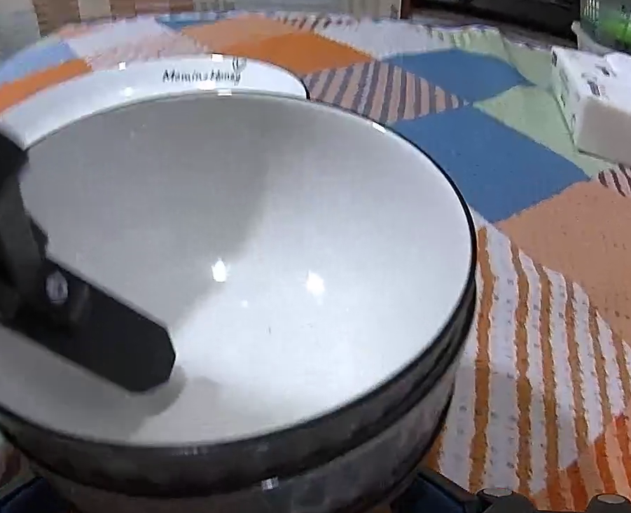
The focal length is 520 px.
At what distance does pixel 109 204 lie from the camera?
0.447 ft

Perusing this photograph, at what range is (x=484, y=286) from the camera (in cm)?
23.7

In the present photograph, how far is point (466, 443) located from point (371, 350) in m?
0.066

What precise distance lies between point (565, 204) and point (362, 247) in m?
0.217

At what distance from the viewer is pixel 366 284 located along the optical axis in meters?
0.141

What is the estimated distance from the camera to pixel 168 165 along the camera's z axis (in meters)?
0.142

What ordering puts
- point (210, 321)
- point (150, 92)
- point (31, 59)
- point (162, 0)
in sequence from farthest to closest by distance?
point (162, 0)
point (31, 59)
point (150, 92)
point (210, 321)

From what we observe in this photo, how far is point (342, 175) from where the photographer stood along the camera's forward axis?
0.457ft

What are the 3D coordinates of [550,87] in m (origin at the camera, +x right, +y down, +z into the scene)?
(0.238, -0.175, 0.469)

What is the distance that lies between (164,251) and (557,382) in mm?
159

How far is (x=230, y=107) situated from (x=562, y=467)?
163 mm

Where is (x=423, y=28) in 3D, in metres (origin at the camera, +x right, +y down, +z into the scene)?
(0.141, -0.286, 0.602)

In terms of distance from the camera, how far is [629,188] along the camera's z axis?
0.326m

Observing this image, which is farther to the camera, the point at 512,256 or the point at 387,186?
the point at 512,256

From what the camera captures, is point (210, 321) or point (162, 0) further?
point (162, 0)

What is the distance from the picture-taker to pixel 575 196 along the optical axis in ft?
1.008

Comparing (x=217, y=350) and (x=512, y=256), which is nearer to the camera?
(x=217, y=350)

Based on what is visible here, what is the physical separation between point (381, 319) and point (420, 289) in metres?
0.016

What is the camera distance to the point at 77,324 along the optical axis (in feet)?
0.333

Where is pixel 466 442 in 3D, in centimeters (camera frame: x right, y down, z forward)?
(5.5, 6.3, 17.2)

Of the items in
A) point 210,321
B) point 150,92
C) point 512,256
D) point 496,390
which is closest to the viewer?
point 210,321

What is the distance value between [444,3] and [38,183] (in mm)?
1377

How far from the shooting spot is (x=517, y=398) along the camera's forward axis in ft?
0.615
